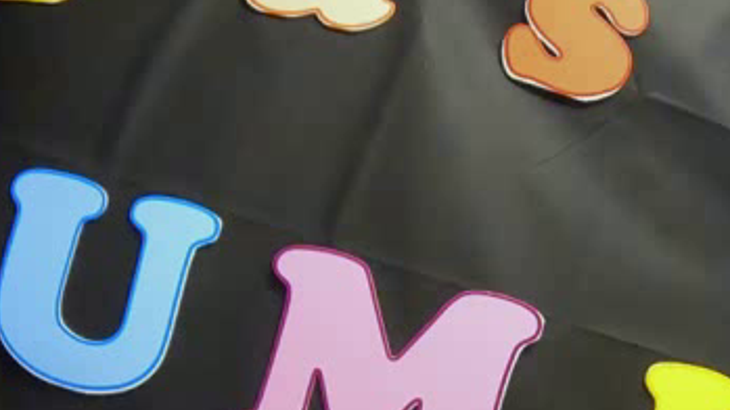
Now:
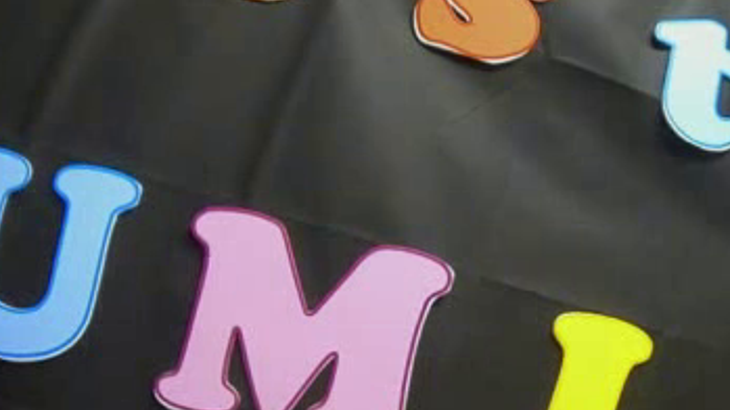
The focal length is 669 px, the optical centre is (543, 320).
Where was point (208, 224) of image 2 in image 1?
[290, 263]
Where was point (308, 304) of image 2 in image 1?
[392, 348]
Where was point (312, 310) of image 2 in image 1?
[396, 355]
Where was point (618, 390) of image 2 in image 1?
out of view
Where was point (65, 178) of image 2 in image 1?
[142, 209]
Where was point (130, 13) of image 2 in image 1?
[209, 40]
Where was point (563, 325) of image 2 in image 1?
[655, 375]
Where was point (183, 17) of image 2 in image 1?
[263, 46]
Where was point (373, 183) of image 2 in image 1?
[460, 223]
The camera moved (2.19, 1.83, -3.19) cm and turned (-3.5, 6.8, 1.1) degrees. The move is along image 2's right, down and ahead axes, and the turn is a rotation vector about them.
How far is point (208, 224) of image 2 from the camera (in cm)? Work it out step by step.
Match in image 1: (290, 263)
Lens distortion: too large to triangulate
Depth by eye ≈ 80.6 cm
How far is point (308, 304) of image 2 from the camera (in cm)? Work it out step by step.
Match in image 1: (392, 348)
Lens distortion: too large to triangulate
Depth by eye ≈ 86.0 cm
